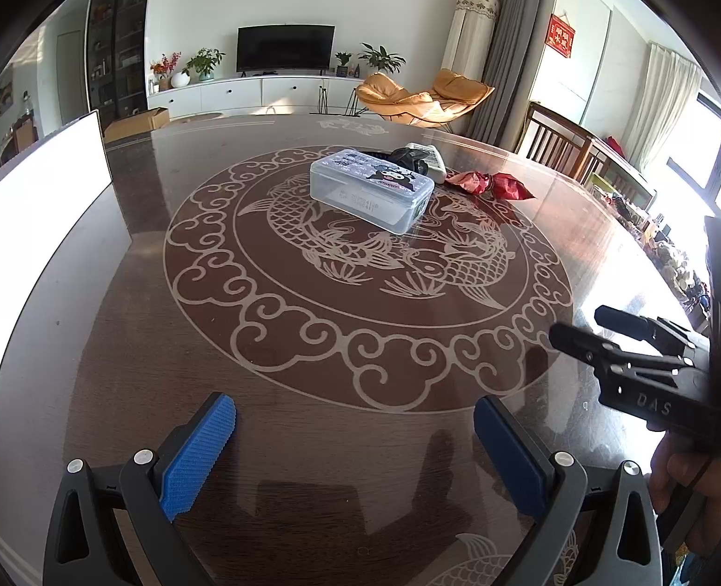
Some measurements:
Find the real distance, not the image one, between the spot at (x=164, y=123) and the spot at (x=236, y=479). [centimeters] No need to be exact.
305 cm.

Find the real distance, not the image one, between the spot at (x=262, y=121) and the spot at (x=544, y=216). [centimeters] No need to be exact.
46 cm.

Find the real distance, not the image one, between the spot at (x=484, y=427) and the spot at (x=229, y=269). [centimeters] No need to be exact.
16 cm.

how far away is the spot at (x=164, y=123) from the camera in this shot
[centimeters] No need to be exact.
188 cm.

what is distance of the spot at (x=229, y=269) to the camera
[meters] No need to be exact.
0.16 m.

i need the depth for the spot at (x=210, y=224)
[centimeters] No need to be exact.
19 cm.

